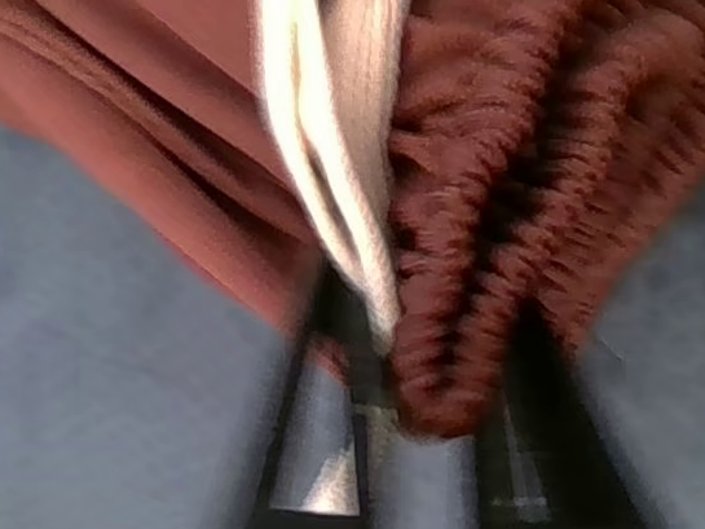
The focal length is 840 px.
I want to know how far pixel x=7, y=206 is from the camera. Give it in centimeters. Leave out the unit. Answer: 28.0
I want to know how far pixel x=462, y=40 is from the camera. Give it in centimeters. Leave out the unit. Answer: 12.0
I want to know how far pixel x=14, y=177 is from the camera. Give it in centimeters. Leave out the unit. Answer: 27.6
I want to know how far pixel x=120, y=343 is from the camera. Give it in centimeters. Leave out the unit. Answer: 26.2
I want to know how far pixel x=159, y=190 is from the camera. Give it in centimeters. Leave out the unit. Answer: 18.6
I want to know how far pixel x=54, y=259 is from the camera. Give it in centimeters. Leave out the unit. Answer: 27.2
